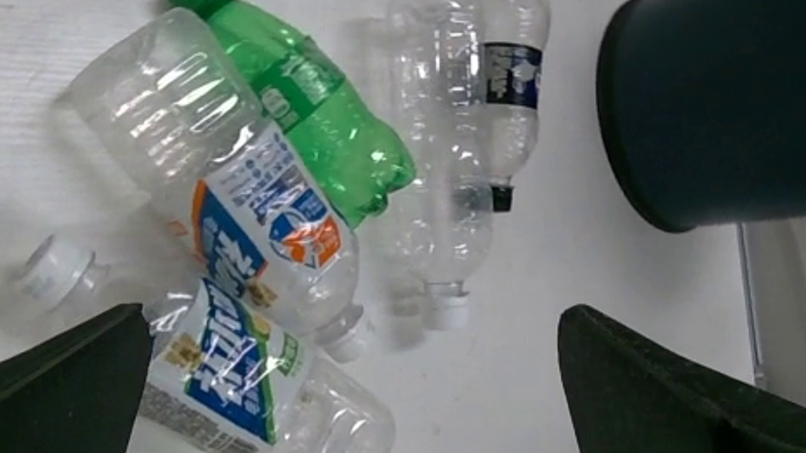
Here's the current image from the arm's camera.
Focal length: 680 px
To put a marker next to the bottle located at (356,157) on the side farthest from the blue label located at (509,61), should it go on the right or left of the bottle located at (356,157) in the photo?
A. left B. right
A
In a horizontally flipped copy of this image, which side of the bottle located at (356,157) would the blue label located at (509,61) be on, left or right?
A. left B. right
A
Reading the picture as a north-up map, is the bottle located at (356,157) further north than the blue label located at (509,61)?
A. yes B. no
B
